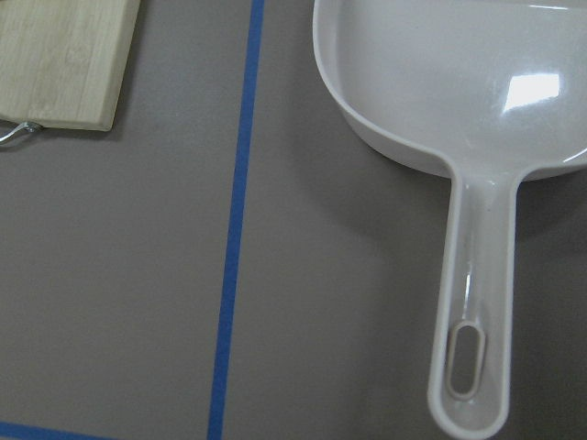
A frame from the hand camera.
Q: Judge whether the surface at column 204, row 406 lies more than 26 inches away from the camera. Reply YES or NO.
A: NO.
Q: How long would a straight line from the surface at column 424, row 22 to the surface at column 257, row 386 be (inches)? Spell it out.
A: Eleven inches.
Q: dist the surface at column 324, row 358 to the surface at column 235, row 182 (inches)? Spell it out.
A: Five inches.
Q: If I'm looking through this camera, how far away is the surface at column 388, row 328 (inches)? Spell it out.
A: Eleven inches.
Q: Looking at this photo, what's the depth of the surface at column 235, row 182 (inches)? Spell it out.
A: Twelve inches.
